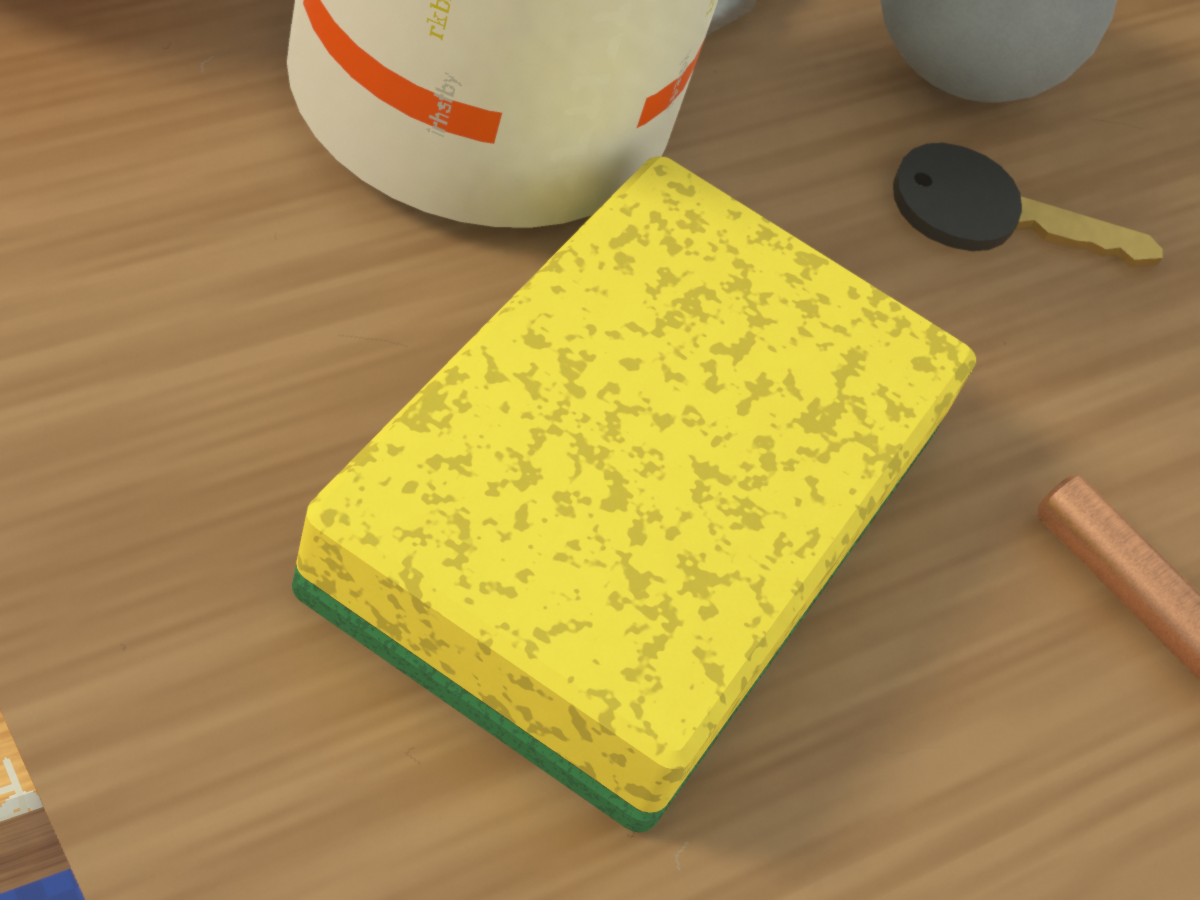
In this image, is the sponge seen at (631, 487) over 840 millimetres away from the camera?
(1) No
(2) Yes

1

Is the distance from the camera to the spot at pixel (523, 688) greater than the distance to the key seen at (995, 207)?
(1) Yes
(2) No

2

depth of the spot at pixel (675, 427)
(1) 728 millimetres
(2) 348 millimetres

2

